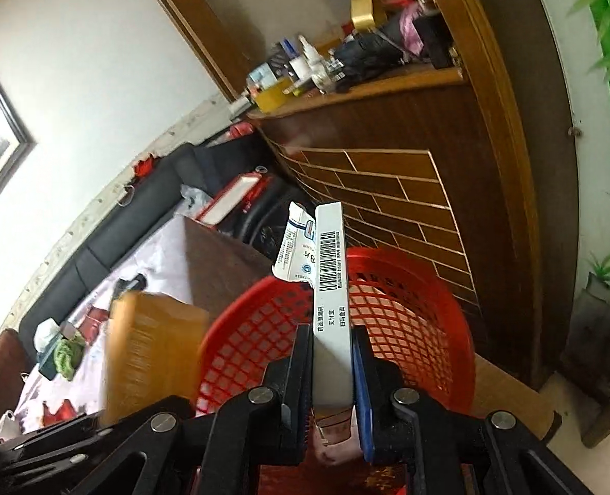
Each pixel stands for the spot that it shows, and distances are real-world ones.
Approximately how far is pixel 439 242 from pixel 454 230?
67 millimetres

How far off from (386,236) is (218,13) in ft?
3.942

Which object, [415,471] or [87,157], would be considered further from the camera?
[87,157]

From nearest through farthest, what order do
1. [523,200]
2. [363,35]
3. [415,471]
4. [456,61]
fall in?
[415,471] → [456,61] → [523,200] → [363,35]

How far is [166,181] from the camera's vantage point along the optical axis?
1.531 metres

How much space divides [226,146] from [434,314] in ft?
4.226

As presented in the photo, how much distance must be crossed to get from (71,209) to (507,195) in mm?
2098

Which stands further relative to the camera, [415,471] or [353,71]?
[353,71]

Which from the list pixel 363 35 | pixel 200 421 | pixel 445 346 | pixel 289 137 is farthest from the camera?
pixel 289 137

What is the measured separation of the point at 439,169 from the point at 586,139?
0.748 feet

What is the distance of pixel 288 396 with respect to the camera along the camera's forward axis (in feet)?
0.278

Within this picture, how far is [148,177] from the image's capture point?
5.083 ft

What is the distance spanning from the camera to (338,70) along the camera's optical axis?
0.406 m

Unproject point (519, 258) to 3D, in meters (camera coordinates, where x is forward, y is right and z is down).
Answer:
(0.382, 0.309, 0.015)

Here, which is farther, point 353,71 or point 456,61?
point 353,71

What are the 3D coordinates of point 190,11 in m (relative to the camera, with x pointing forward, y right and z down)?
(1.027, -0.519, -1.019)

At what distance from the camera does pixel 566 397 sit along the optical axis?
0.552m

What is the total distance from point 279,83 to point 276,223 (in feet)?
1.836

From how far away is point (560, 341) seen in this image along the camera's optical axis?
53.8cm

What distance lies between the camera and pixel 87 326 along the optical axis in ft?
1.926

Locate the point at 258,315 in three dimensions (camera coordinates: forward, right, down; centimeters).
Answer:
(26.0, -3.9, 5.7)

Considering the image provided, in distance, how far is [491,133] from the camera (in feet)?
0.940

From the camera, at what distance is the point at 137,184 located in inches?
61.12
